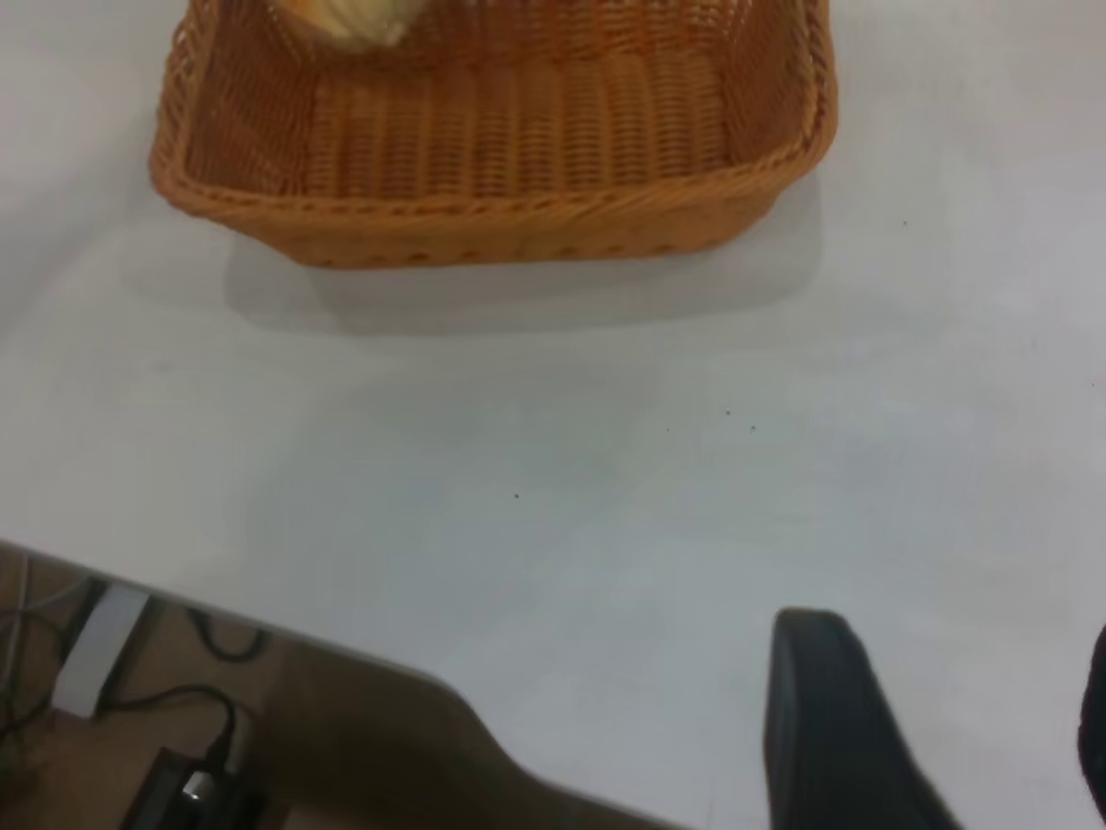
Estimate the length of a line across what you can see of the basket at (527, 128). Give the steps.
Physical size ~ 28.3 cm
Edges: (158, 134), (833, 134)
Size in pixels = 833 - 158 = 675 px
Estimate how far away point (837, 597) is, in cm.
42.6
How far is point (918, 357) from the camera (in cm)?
47.2
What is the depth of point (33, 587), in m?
1.335
